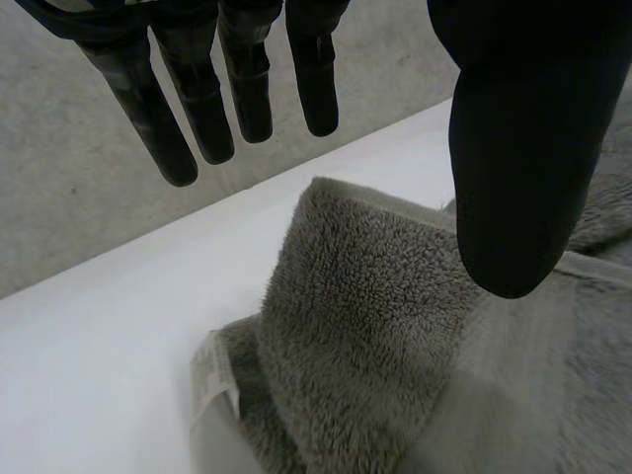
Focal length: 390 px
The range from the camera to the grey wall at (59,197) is 0.548 m.
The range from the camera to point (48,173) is 0.536 m.
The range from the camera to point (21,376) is 0.302 m.
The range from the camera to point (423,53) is 0.774 m.
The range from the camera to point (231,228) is 0.473 m.
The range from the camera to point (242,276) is 0.333 m.
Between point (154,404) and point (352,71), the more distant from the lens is point (352,71).
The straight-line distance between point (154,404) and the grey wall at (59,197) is 0.454 m.
